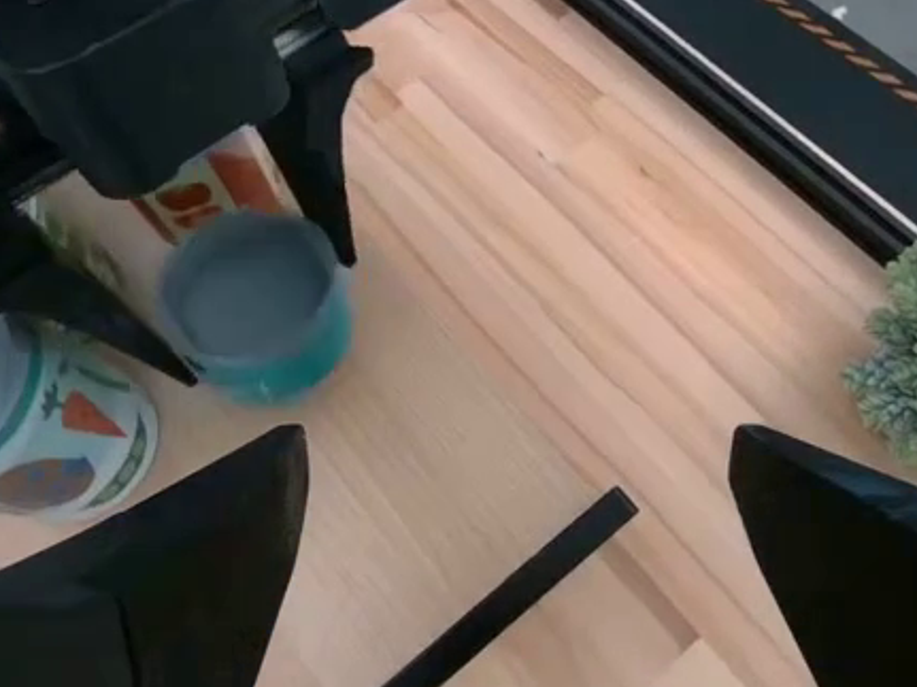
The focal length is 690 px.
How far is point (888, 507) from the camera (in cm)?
7.6
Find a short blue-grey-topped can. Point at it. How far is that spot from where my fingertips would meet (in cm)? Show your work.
Where the fingertips would meet: pixel (532, 451), depth ≈ 10.9 cm
Short blue-grey-topped can: pixel (254, 307), depth ≈ 25.7 cm
Forward = object depth - fingertip depth = 25.7 - 10.9 = 14.8 cm
Right of the fingertips ≈ -8.9 cm
Down from the fingertips ≈ -2.8 cm
Total distance = √(forward² + right² + down²) = √(14.8² + (-8.9)² + (-2.8)²) = 17.5 cm
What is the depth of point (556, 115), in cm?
50.0
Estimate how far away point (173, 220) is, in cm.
27.9
